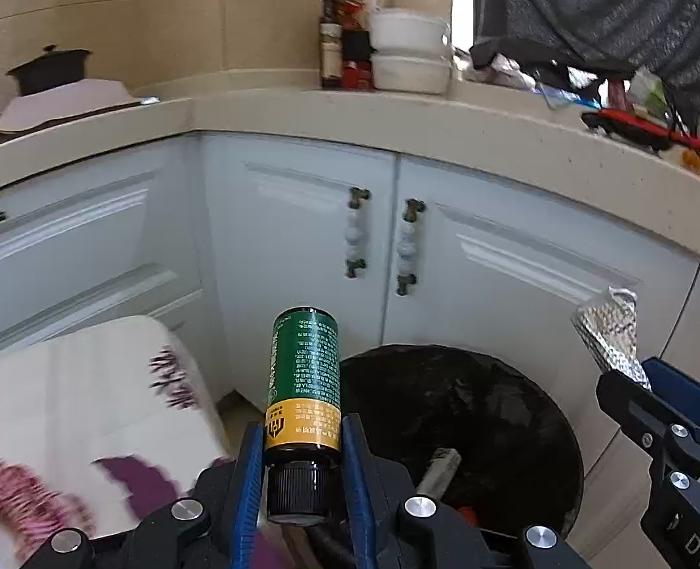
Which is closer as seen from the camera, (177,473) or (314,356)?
(314,356)

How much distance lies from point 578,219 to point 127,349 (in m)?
0.414

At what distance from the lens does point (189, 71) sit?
772mm

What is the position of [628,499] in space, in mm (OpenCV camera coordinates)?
(364, 249, 361)

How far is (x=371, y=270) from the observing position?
523 mm

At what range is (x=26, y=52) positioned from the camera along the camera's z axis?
663 millimetres

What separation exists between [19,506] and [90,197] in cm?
52.8

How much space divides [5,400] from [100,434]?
0.356 feet

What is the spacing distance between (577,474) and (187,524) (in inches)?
13.02

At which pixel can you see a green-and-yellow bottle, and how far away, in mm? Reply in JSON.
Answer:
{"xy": [303, 391], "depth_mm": 115}

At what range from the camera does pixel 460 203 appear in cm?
41.3

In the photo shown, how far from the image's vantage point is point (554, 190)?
0.317m

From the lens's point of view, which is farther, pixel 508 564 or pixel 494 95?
pixel 494 95

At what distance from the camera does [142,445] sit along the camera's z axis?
0.206 m

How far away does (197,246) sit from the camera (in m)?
0.731

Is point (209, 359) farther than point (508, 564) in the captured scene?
Yes

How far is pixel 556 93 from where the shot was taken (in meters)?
0.708

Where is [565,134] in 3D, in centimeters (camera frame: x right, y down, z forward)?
(18.3, -13.0, 28.8)
